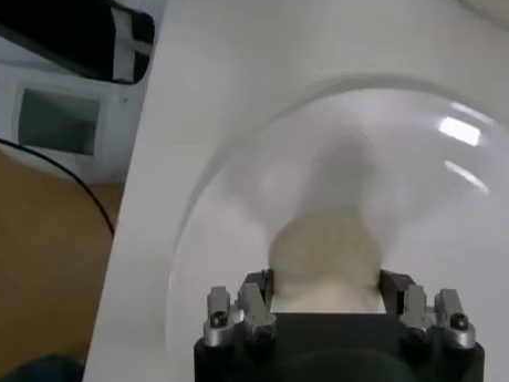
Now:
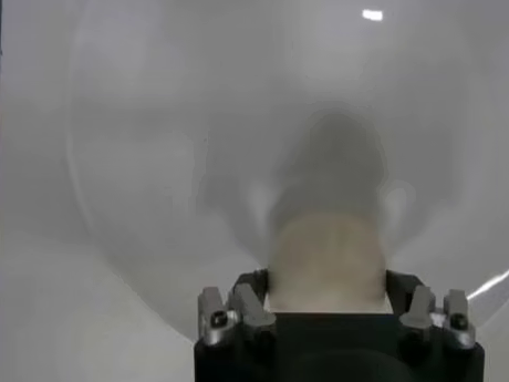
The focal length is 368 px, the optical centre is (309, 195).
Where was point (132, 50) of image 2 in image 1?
[225, 230]
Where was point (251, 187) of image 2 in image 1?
hidden
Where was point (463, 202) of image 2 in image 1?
[497, 374]
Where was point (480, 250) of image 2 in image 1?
out of view
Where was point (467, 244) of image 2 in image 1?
out of view
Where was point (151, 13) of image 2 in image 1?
[244, 202]
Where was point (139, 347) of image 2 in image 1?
out of view
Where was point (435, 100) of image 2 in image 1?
[473, 281]
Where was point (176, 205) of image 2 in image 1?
hidden
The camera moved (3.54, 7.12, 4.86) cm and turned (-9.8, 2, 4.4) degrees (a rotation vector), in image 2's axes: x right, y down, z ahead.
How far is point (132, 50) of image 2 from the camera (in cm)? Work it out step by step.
Same point in image 1: (225, 230)
Lens distortion: small
With the camera's turn undone = (225, 230) rotated by (9.8, -2, -4.4) degrees = (212, 174)
Parallax in y = 174 - 50 = 124 px
Pixels from centre = 174 - 195 = -21 px
Depth = (focal length * move down - pixels from centre * move ahead) / parallax = (368 * 7.12 - (-21) * 4.86) / 124 = (2620.16 - (-102.06)) / 124 = 2722.22 / 124 = 22.0 cm
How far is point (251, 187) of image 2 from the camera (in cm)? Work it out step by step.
Same point in image 1: hidden, so can't triangulate
Estimated depth ~ 24.1 cm
